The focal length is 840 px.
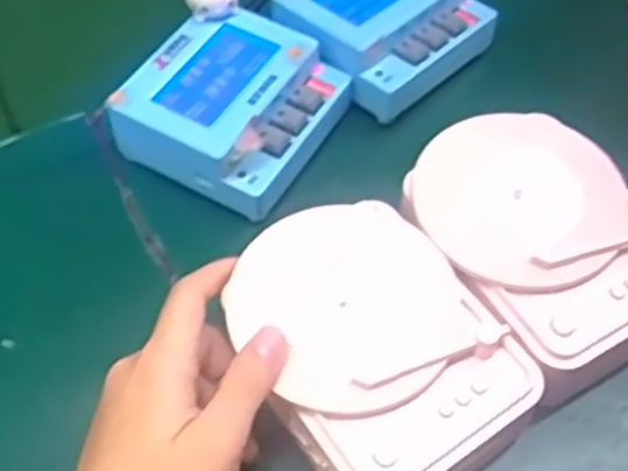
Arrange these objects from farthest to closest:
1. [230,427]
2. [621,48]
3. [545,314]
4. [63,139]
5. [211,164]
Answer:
[621,48] → [63,139] → [211,164] → [545,314] → [230,427]

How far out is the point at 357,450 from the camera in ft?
1.119

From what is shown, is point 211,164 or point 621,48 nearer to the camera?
point 211,164

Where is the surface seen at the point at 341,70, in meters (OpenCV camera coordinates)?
(0.016, -0.095, 0.477)

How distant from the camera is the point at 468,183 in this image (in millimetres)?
448

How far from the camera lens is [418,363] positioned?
362 millimetres

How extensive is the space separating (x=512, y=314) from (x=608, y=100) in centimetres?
27.8

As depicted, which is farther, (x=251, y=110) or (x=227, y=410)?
(x=251, y=110)

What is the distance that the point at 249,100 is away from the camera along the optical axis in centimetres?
44.6

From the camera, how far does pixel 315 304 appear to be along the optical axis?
37.6 centimetres

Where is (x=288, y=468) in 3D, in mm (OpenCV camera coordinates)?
(-12, 104, 381)

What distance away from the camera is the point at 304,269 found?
385 mm

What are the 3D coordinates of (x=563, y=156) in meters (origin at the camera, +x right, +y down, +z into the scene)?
(0.127, -0.040, 0.424)

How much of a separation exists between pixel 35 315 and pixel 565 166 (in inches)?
10.99

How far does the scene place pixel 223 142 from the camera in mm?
428

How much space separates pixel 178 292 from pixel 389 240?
0.333 feet

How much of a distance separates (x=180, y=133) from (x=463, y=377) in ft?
0.620

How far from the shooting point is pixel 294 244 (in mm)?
389

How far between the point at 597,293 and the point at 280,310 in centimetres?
14.4

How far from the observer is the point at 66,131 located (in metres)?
0.487

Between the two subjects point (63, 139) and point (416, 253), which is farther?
point (63, 139)

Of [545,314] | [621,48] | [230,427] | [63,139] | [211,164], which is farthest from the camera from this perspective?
[621,48]
